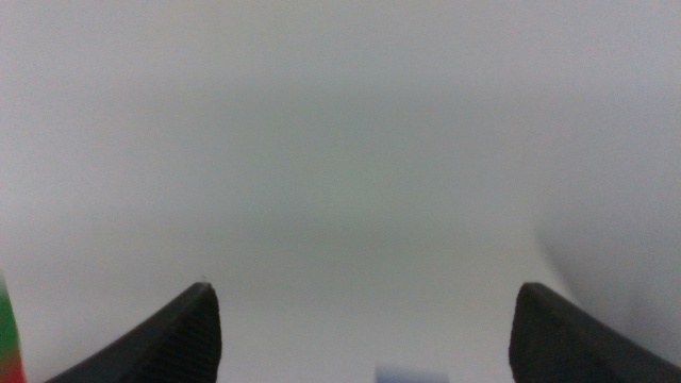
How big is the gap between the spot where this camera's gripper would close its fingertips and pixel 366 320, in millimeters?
431

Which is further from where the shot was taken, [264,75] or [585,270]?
[585,270]

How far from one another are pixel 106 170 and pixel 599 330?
674 millimetres

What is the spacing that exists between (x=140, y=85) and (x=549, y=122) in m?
0.515

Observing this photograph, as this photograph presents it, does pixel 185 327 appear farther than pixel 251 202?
No

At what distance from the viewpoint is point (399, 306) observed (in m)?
0.568

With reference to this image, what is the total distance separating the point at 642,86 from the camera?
57.6cm

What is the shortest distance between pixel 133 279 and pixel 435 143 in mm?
430

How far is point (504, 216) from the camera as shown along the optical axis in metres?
0.642

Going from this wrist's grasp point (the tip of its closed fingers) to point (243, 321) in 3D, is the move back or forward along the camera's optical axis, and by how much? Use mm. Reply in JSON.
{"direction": "forward", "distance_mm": 402}

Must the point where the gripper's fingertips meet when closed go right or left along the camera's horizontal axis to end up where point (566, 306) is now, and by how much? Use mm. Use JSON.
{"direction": "right", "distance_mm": 41}

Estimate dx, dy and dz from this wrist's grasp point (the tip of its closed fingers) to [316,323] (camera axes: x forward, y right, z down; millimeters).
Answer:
(404, -33, 113)

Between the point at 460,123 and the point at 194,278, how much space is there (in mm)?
399

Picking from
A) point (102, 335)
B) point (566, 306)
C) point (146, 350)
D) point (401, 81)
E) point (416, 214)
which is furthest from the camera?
point (416, 214)

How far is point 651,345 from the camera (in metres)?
0.642

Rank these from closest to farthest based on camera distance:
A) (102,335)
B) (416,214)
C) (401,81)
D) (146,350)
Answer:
(146,350) < (102,335) < (401,81) < (416,214)

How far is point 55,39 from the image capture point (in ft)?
1.973

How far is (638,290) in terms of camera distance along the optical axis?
0.659m

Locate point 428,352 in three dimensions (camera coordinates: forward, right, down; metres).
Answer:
(0.468, 0.085, 0.157)

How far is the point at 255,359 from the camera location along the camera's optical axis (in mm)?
446

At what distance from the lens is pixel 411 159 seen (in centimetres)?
62.6

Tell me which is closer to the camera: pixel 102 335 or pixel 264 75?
pixel 102 335

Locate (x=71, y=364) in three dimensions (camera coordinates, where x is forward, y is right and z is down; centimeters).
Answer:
(43.6, -24.3, 15.7)

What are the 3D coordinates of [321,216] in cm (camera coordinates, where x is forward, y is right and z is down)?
(65.5, -2.6, 3.5)

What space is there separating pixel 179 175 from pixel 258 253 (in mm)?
151

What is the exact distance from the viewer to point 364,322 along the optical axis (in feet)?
1.731

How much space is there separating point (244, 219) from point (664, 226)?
1.817 ft
